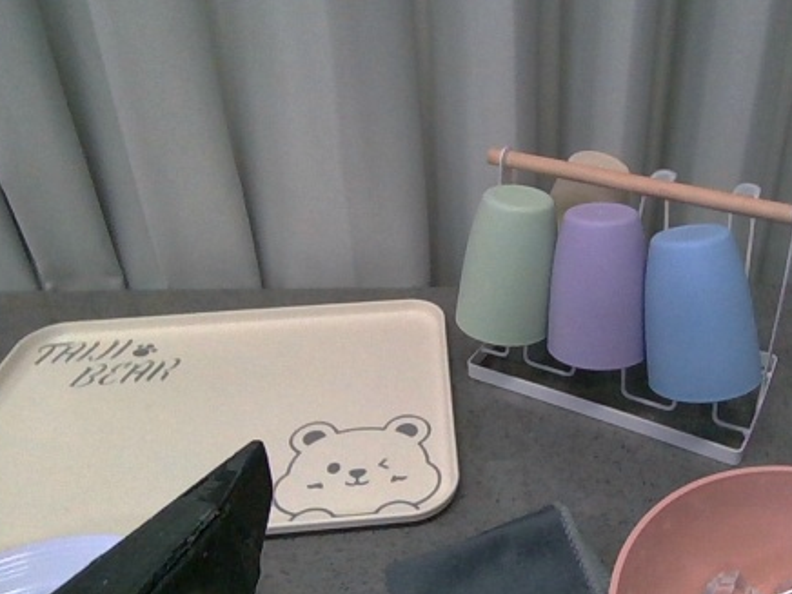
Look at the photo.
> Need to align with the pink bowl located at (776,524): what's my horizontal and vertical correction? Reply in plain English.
About 14.2 cm right and 23.1 cm down.
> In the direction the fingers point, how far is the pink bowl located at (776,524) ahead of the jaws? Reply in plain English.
I'd say 20.0 cm.
